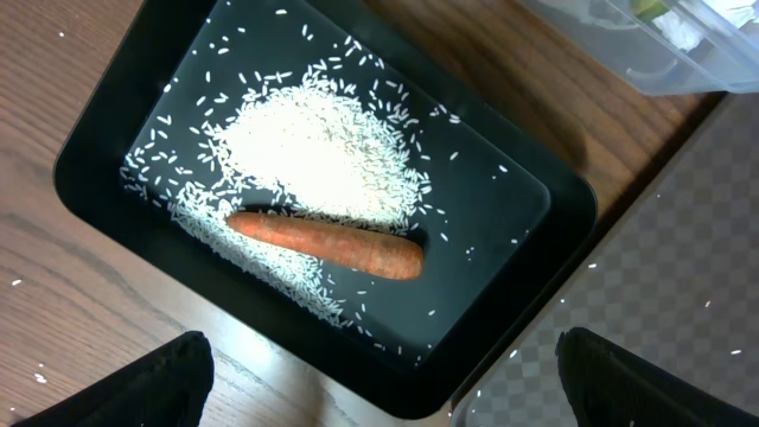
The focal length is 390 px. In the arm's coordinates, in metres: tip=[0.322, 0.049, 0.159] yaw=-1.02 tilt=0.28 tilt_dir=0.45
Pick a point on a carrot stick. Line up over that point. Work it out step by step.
Carrot stick: pixel (383, 255)
Going straight down, the gripper lands at: (374, 220)
Gap right in the picture ≈ 0.007 m
Gap up in the picture ≈ -0.018 m
Picture right, in the arm's axes = (cos(yaw), sin(yaw)) = (cos(-1.02), sin(-1.02)) = (0.523, -0.852)
Picture up, in the arm's axes = (-sin(yaw), cos(yaw)) = (0.852, 0.523)
Move = gap right × picture right + gap up × picture up = 0.007 × (0.523, -0.852) + (-0.018) × (0.852, 0.523) = (-0.012, -0.015) m
Goal = tip + move = (0.322, 0.049) + (-0.012, -0.015) = (0.310, 0.034) m
Distance to move = √((-0.012)² + (-0.015)²) = 0.019 m
Lined up before moving (within 0.02 m)? 0.019 < 0.02, so yes
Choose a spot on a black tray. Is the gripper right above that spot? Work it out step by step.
Black tray: pixel (486, 288)
Going straight down, the gripper lands at: (374, 220)
Gap right in the picture ≈ 0.079 m
Gap up in the picture ≈ -0.047 m
Picture right, in the arm's axes = (cos(yaw), sin(yaw)) = (cos(-1.02), sin(-1.02)) = (0.523, -0.852)
Picture up, in the arm's axes = (-sin(yaw), cos(yaw)) = (0.852, 0.523)
Move = gap right × picture right + gap up × picture up = 0.079 × (0.523, -0.852) + (-0.047) × (0.852, 0.523) = (0.001, -0.092) m
Goal = tip + move = (0.322, 0.049) + (0.001, -0.092) = (0.323, -0.043) m
Distance to move = √(0.001² + (-0.092)²) = 0.092 m
Lined up (within 0.02 m)? 0.092 ≥ 0.02, so no
